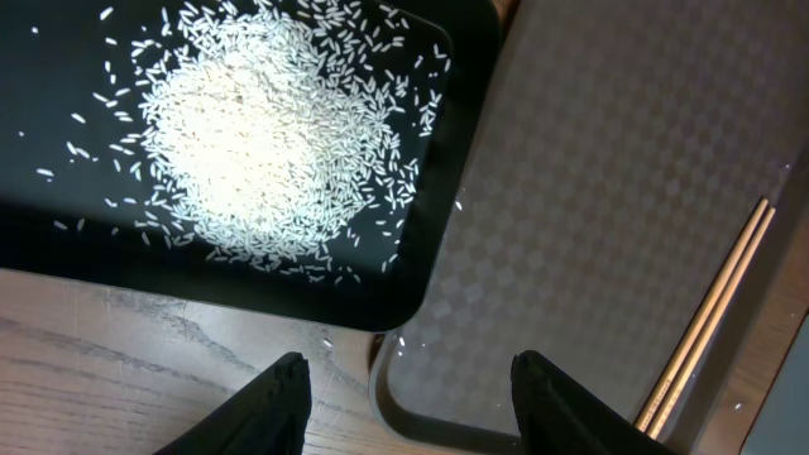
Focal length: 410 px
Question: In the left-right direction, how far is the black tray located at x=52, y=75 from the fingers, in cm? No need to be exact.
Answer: That's 17 centimetres left.

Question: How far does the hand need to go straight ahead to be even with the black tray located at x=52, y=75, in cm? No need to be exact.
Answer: Close to 13 centimetres.

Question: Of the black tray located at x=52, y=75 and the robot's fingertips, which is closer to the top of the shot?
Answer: The black tray located at x=52, y=75 is closer to the top edge than the robot's fingertips.

